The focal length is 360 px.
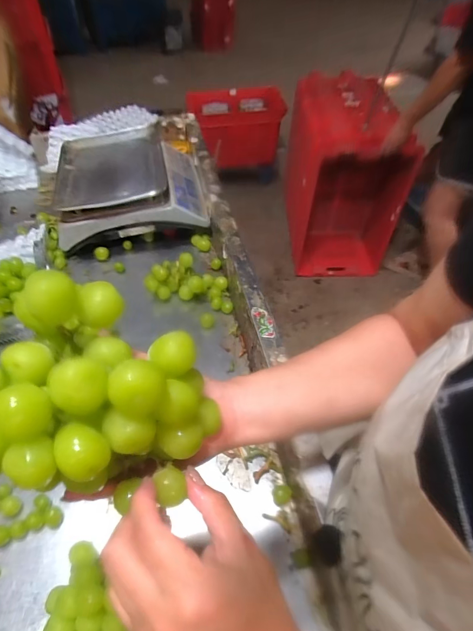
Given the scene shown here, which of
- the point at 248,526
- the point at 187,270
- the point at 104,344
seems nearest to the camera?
the point at 104,344

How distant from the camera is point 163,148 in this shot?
0.969 meters

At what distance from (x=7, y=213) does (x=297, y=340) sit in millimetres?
1227

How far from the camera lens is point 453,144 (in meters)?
1.498

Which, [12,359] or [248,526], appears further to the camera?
[248,526]

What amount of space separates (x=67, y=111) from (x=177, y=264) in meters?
2.309

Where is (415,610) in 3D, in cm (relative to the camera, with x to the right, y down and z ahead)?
(8.7, 14.4, 16.2)

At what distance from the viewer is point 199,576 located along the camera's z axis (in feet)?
0.498

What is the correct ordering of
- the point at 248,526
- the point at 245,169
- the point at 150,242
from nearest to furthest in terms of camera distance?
the point at 248,526, the point at 150,242, the point at 245,169

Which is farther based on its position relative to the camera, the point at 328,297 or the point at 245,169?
the point at 245,169

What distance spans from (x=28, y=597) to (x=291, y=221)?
6.811ft

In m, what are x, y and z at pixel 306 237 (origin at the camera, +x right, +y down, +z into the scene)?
(0.371, -0.405, 2.219)

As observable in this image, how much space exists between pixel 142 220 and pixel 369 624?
76.0 centimetres

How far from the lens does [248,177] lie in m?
2.618

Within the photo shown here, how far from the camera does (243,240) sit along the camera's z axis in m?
2.466

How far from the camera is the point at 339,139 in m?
1.758

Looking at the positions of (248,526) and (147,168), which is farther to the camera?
(147,168)

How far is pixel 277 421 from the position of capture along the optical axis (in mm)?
270

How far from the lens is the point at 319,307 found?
1929 millimetres

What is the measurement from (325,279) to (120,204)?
1.485 metres

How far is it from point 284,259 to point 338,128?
79.0cm

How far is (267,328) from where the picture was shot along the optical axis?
1.874 ft

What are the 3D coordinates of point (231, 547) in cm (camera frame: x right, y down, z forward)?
(-0.2, 12.8, 18.0)
